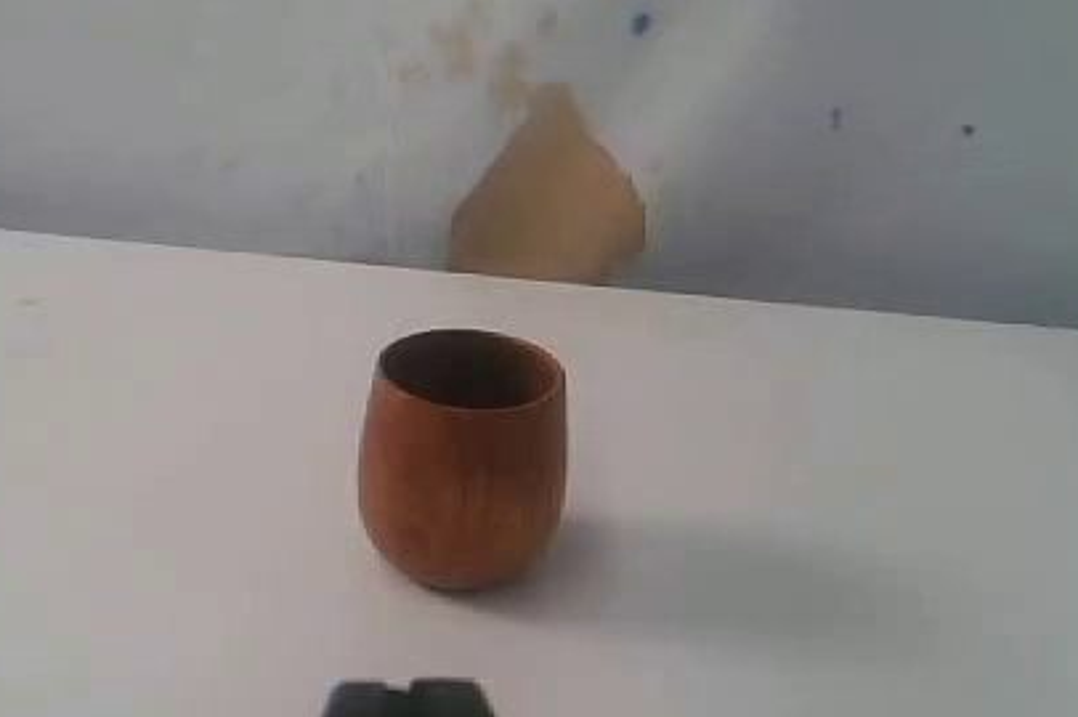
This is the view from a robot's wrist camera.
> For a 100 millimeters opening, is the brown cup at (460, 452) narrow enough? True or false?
True
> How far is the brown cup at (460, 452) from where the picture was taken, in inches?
Roughly 16.6 inches
